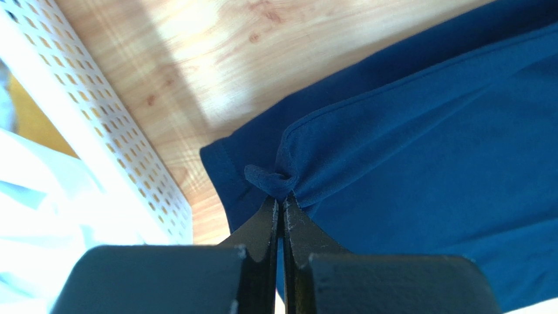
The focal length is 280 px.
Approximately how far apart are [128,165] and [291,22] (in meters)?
0.148

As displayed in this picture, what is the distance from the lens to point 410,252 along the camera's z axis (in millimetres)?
281

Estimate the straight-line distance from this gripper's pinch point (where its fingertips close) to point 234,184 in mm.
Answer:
105

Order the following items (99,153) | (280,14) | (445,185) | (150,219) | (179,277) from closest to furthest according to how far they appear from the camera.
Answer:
(179,277)
(99,153)
(150,219)
(280,14)
(445,185)

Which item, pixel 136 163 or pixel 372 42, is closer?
pixel 136 163

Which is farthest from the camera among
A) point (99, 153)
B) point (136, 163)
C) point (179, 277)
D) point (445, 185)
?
point (445, 185)

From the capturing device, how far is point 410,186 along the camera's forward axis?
0.256 m

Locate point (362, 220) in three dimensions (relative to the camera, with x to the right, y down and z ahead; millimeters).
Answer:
(75, 57, 268)

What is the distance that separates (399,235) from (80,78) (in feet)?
0.937

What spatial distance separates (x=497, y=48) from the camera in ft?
0.667

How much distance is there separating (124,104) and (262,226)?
7.53 inches

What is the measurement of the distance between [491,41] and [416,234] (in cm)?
17.5

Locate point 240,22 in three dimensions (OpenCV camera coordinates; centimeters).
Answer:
(-3.1, -10.1, 20.6)

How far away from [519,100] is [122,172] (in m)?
0.296

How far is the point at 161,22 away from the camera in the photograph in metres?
0.206

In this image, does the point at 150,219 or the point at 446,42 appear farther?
the point at 446,42

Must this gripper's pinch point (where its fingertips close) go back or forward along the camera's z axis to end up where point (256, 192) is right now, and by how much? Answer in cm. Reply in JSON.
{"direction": "forward", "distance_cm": 9.8}

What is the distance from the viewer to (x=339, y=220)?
0.879ft

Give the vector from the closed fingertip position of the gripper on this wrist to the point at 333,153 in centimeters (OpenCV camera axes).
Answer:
(4.3, -2.4, 8.5)

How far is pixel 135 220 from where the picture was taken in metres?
0.159

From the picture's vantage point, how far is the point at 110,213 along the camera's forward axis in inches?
6.82

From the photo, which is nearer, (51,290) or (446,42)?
(51,290)

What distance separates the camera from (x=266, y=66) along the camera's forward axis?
21.7cm

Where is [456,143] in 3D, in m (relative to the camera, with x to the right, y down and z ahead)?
(0.150, -0.014, 0.242)

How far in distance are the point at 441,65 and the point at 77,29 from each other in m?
0.269

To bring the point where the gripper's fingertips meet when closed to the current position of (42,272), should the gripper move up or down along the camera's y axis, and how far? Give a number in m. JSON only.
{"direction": "down", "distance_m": 0.051}

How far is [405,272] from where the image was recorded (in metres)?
0.031
